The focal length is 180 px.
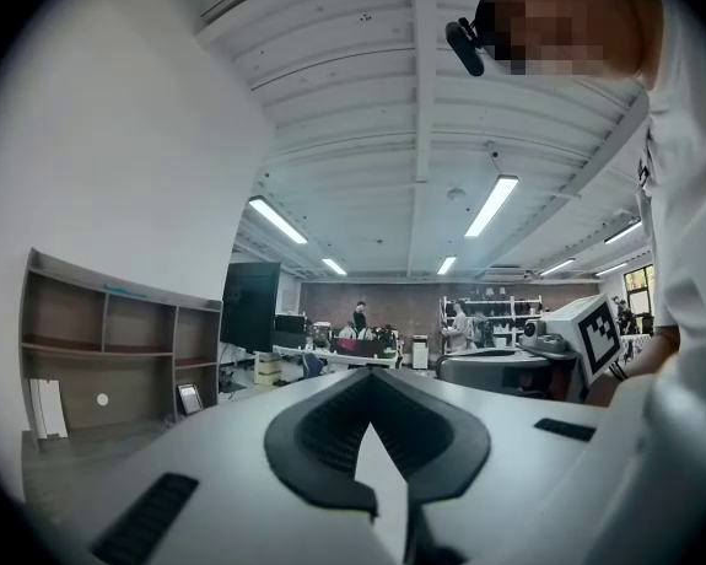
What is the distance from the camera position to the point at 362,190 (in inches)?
89.92

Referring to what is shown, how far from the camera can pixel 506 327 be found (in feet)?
13.16

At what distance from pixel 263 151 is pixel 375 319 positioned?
4372mm

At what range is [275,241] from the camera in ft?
11.99

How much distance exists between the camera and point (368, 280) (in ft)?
16.19

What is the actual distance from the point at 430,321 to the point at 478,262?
2.04 m

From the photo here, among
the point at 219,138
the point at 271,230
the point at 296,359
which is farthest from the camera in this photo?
the point at 296,359

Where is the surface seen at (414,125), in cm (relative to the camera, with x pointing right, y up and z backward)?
(53.2, 140.7, -128.3)

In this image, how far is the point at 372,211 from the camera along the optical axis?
2.75 meters

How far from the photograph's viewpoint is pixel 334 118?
129.8cm

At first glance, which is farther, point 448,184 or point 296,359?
point 296,359

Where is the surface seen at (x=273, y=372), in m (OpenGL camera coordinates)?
(-1.501, -1.690, -3.153)

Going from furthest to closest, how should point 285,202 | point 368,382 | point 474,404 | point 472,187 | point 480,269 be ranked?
point 480,269 → point 285,202 → point 472,187 → point 368,382 → point 474,404

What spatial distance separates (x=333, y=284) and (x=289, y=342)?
242.9 cm

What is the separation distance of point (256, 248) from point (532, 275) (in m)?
7.42

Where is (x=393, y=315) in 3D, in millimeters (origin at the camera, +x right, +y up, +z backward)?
(1077, -879, -4809)

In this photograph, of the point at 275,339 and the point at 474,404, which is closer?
the point at 474,404

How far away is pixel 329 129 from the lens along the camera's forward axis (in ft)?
4.64

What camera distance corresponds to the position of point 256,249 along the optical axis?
4130 mm

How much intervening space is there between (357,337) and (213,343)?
216.7cm

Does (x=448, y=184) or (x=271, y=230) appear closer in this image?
(x=448, y=184)

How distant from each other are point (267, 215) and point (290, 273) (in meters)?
2.92

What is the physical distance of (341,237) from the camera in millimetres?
3672
